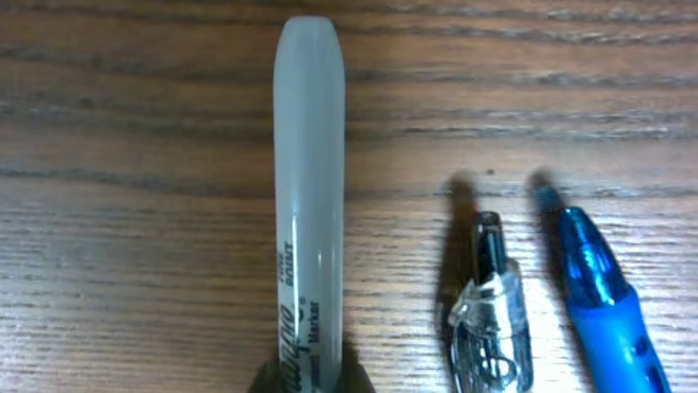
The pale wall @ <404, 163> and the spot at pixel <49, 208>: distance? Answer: I don't see a pale wall.
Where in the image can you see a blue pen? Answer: <613, 339>
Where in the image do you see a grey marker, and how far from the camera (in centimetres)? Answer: <307, 173>, 7.4 centimeters
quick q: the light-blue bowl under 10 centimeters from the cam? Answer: There isn't a light-blue bowl in this view.
